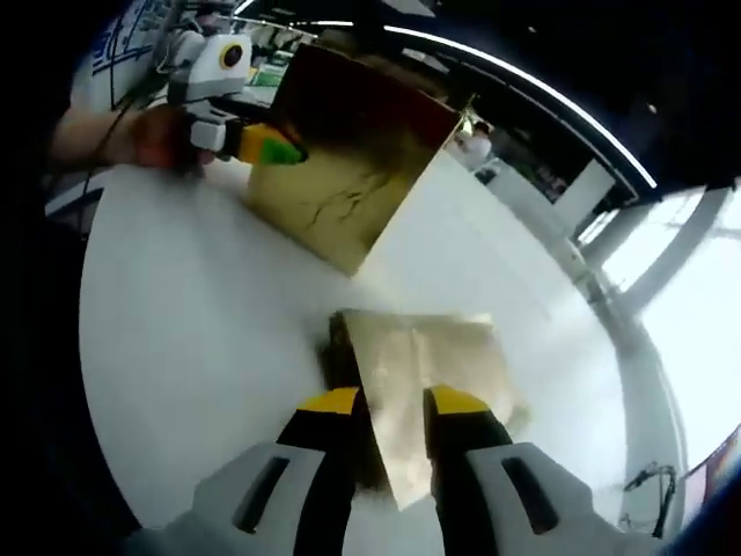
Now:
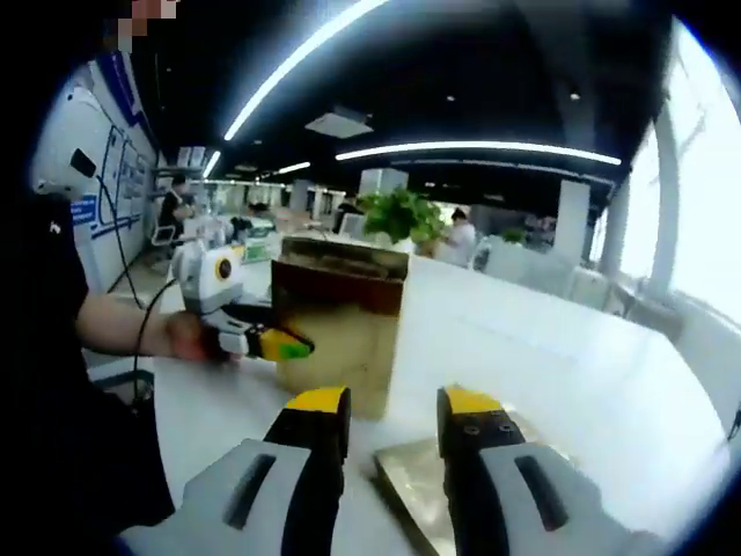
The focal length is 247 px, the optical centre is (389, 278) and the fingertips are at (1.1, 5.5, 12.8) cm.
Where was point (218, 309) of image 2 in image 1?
[204, 99]
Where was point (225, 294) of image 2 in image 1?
[220, 85]
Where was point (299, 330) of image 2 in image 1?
[296, 134]
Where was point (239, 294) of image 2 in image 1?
[236, 90]
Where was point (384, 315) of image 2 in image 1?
[419, 144]
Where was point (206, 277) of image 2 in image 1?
[206, 60]
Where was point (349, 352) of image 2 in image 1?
[346, 176]
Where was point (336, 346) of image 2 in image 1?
[334, 165]
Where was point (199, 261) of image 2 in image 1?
[205, 43]
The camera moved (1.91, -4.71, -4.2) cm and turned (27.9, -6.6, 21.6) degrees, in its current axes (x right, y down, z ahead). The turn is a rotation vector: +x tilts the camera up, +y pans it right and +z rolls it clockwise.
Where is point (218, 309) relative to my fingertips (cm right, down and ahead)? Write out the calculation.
Match in image 1: (204, 99)
Lens distortion: too large to triangulate
Depth ≈ 23.0 cm
Right of the camera ≈ -19.6 cm
Down from the camera ≈ 3.6 cm
Offset = (right, down, depth) - fingertips = (-19.6, 3.6, 23.0) - (1.1, 5.5, 12.8) = (-20.7, -1.9, 10.2) cm
Between the fingers? no
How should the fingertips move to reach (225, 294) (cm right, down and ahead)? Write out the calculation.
Match in image 1: (220, 85)
Lens distortion: too large to triangulate
Depth ≈ 24.0 cm
Right of the camera ≈ -19.2 cm
Down from the camera ≈ 1.9 cm
Offset = (right, down, depth) - fingertips = (-19.2, 1.9, 24.0) - (1.1, 5.5, 12.8) = (-20.3, -3.6, 11.2) cm
Between the fingers? no
